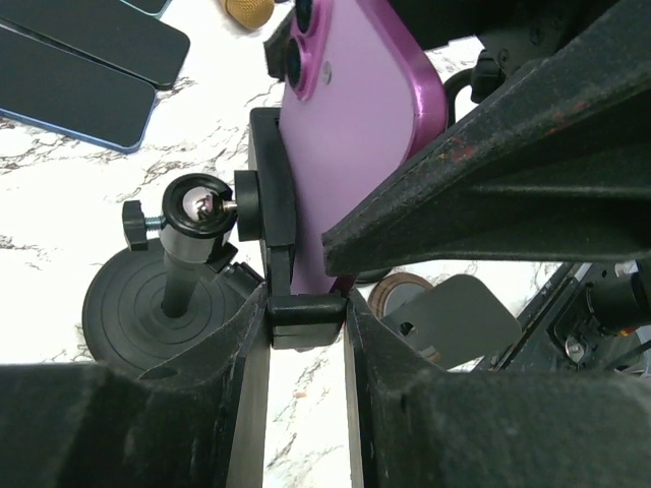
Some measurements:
<question>does the camera sit more than 0.4 m from the black phone stand at (x=153, y=305)</question>
<answer>nope</answer>
<question>Checking: how far is the point at (x=133, y=192) from my camera right now?</question>
<answer>~0.311 m</answer>
<question>Where along the depth axis is the point at (x=307, y=318), counting from the camera?</question>
<answer>~0.121 m</answer>
<question>From the purple phone at (x=346, y=112), how far is the black phone stand at (x=153, y=305)?</question>
<answer>~0.227 m</answer>
<question>Judging by depth only, is the point at (x=194, y=193) nearer to the viewer than the point at (x=620, y=222)?</question>
<answer>nope</answer>
